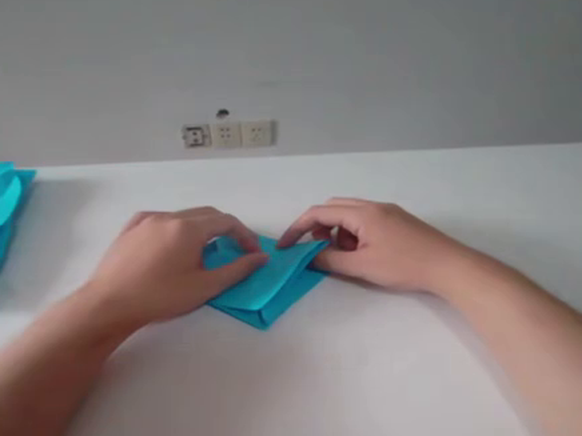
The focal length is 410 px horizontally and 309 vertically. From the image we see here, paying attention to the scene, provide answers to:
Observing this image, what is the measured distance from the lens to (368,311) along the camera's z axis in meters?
0.30

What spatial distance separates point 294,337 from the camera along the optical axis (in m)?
0.28

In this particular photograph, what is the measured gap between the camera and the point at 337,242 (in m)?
0.37

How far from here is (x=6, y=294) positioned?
312 mm

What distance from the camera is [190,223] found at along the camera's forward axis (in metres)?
0.29

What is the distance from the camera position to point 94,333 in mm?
221

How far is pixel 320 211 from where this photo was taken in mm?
336

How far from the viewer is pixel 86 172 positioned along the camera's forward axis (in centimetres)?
45.4

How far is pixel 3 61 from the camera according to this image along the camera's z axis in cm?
122.3
